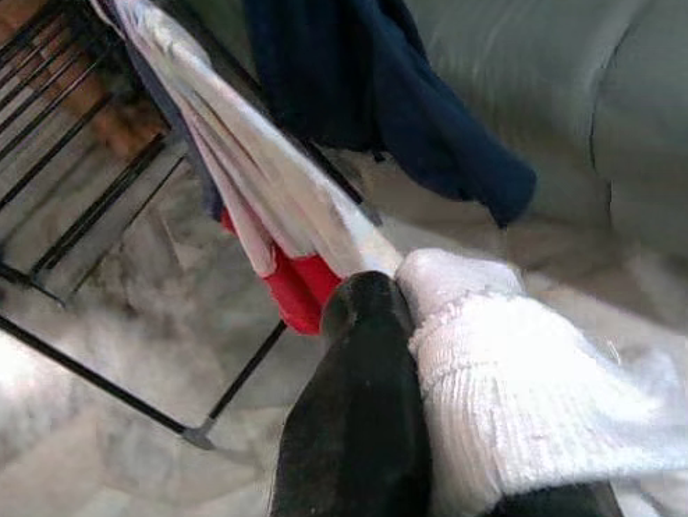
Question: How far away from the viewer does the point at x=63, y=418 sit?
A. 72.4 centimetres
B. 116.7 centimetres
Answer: B. 116.7 centimetres

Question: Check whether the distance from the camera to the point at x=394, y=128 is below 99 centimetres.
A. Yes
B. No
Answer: A. Yes

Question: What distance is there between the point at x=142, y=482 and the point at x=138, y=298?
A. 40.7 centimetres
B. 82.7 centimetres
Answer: A. 40.7 centimetres

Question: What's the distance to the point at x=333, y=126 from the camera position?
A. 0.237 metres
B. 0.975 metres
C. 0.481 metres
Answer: C. 0.481 metres

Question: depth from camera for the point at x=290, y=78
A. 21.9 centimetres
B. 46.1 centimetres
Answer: B. 46.1 centimetres

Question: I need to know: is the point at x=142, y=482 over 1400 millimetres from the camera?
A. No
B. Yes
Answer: A. No

